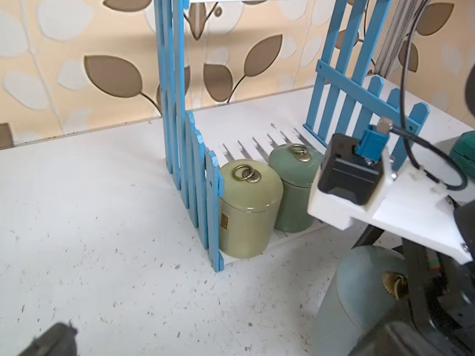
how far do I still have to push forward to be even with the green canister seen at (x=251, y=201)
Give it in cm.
21.9 cm along the approach axis.
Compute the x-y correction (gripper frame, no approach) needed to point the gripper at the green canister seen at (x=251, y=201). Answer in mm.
In the gripper's own frame, pointing the fingers straight at the green canister seen at (x=251, y=201) calls for a shift of 23 mm to the right and 99 mm down.
